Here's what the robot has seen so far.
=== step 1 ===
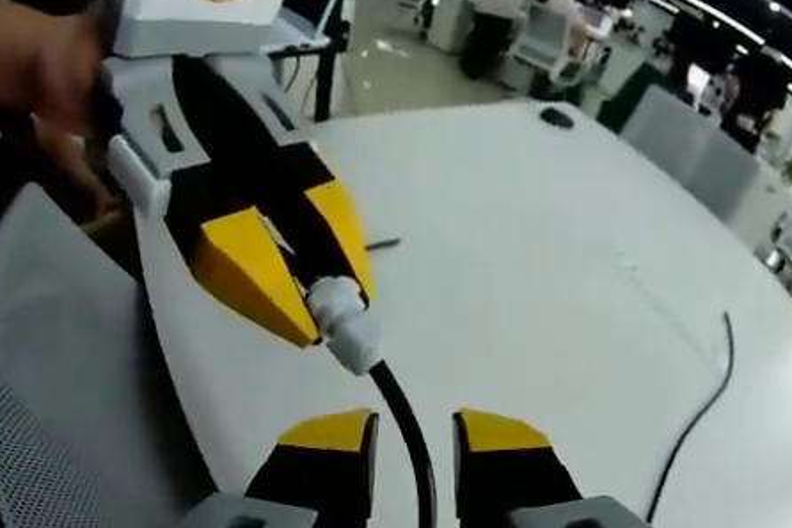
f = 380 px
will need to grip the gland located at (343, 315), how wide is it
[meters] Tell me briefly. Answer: Best guess: 0.017 m.
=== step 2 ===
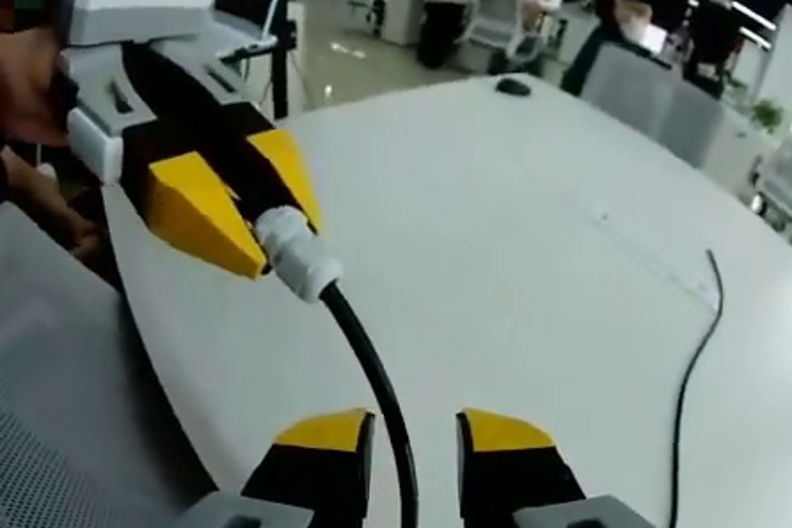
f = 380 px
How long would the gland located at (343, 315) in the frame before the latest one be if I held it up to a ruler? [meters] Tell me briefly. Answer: About 0.031 m, I think.
